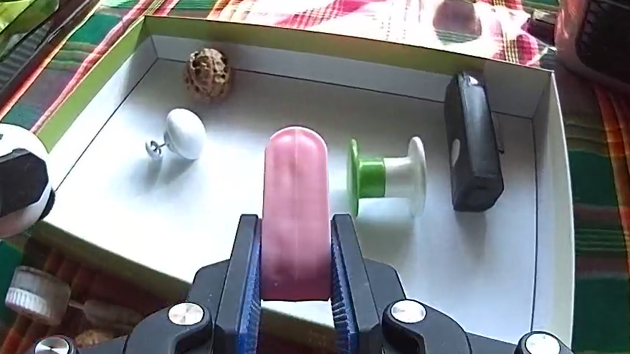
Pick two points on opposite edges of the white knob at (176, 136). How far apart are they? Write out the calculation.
Real size: about 2.2 cm
Edge pixels: (175, 153), (179, 108)
Size in pixels = sqrt((179 - 175)^2 + (153 - 108)^2) = 45 px
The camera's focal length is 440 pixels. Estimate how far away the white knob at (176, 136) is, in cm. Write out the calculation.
Distance = focal length * real size / size in pixels = 440 * 2.2 / 45 = 21.5 cm
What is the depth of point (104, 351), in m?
0.071
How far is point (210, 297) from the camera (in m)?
0.086
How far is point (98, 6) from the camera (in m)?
0.348
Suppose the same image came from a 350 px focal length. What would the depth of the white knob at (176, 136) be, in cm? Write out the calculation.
Distance = focal length * real size / size in pixels = 350 * 2.2 / 45 = 17.1 cm
